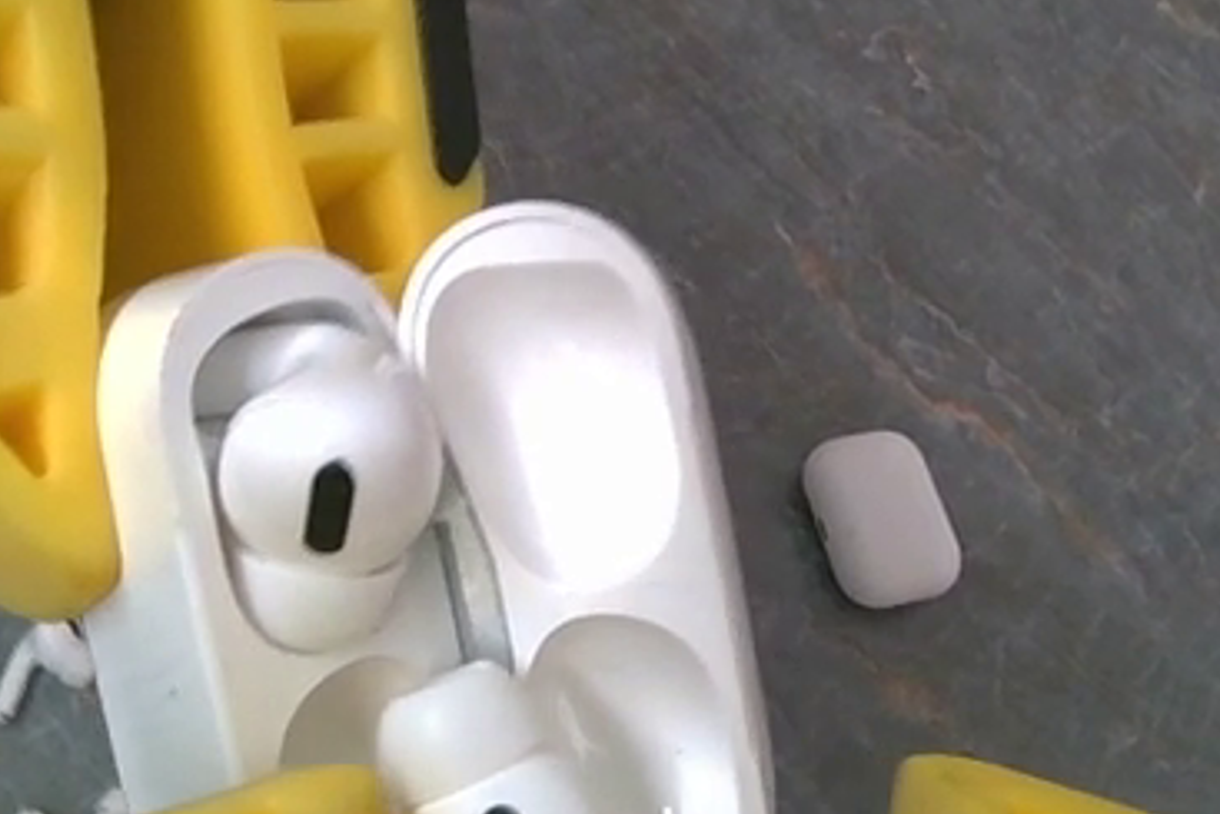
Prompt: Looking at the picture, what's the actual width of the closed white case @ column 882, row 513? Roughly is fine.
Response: 0.04 meters

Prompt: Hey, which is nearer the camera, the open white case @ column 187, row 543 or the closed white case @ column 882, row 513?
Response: the open white case

